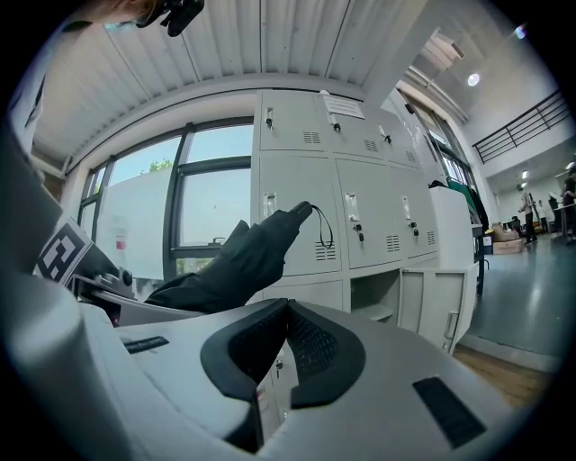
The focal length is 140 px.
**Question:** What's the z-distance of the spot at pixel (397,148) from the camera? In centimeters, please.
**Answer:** Looks like 53 cm.

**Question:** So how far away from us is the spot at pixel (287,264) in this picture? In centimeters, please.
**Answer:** 40 cm from the camera.

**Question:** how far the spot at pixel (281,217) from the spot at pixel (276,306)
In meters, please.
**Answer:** It comes to 0.12 m.

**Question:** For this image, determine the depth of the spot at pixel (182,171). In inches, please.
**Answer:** About 43 in.

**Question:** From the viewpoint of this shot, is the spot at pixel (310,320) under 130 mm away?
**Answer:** yep

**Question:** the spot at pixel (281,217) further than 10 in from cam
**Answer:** nope

